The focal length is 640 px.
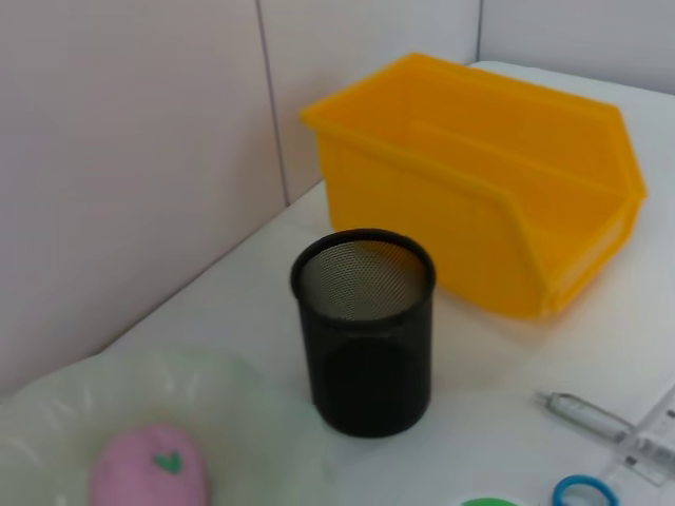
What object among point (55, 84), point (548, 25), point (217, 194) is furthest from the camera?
point (548, 25)

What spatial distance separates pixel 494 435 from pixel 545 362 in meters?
0.07

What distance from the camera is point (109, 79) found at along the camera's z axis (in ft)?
1.31

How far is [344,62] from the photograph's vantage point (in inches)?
23.76

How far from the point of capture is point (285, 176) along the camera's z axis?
583 millimetres

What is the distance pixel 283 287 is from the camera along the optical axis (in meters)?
0.52

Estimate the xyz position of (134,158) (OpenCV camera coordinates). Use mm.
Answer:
(-133, -66, 437)

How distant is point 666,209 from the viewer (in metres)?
0.56

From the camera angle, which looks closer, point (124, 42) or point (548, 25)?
point (124, 42)

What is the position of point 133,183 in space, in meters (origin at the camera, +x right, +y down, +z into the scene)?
(-0.135, -0.049, 0.443)

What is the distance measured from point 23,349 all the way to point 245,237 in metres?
0.21

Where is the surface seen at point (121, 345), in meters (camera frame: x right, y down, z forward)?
(-0.154, 0.066, 0.475)

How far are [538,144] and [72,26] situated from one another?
0.34 metres

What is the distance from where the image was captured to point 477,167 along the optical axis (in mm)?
546

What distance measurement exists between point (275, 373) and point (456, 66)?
28.6 cm

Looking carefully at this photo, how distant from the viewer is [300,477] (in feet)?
1.20

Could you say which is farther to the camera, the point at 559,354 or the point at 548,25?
the point at 548,25

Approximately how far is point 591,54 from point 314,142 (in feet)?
1.28

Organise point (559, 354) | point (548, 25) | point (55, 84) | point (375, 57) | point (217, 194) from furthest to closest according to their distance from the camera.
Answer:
point (548, 25), point (375, 57), point (217, 194), point (559, 354), point (55, 84)

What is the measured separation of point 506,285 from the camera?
17.09 inches

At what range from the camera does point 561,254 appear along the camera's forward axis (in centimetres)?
51.3

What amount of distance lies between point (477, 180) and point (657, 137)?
353 mm
